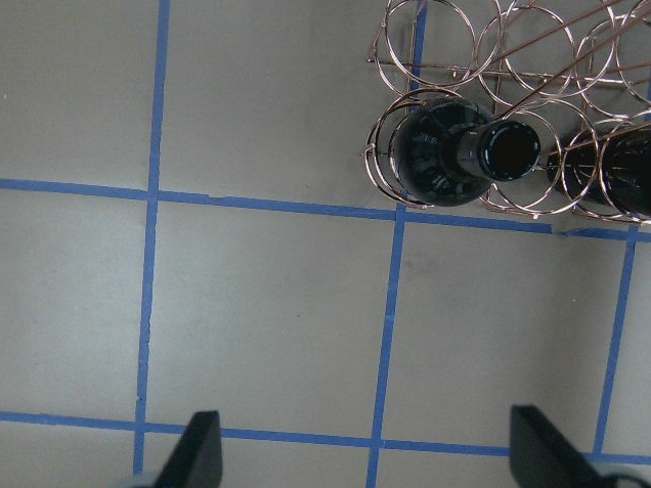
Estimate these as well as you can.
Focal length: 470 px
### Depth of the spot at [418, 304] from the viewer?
~48.2 centimeters

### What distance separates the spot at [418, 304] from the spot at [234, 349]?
~19.3 centimeters

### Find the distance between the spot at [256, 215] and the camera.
~47.0 centimeters

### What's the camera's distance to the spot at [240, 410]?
~49.3 centimeters

